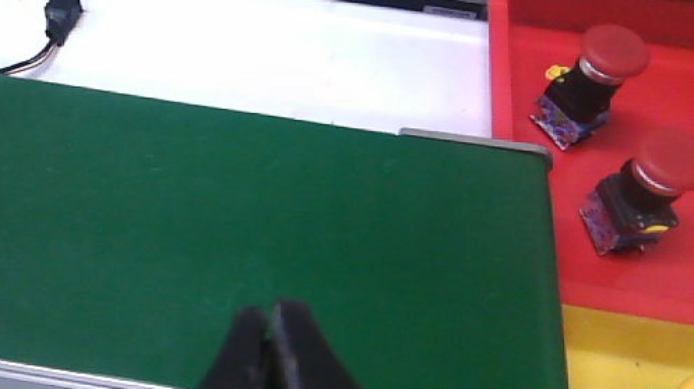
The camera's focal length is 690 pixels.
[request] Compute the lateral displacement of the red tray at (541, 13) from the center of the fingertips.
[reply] Right: 189 mm.
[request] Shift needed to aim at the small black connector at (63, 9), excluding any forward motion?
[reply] Left: 147 mm, up: 8 mm.
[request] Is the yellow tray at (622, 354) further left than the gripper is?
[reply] No.
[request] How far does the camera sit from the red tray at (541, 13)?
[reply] 490 mm.
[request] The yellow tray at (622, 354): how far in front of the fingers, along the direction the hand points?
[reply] 210 mm.
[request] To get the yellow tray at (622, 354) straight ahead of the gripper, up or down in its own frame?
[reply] Down.
